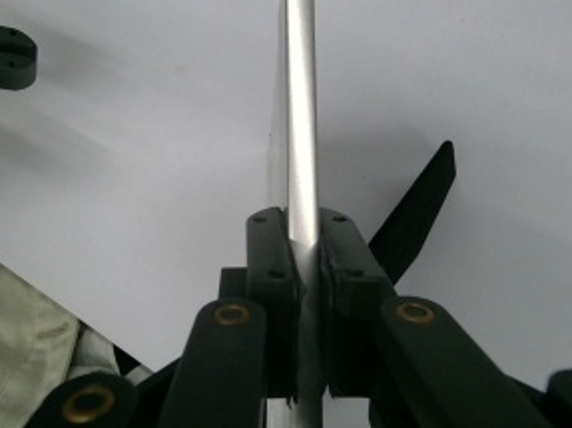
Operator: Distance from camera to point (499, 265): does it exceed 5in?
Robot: Yes
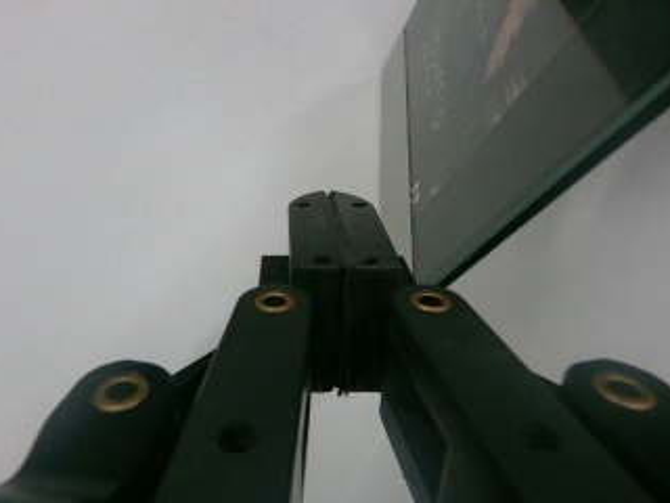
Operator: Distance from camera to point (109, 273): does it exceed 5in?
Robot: Yes
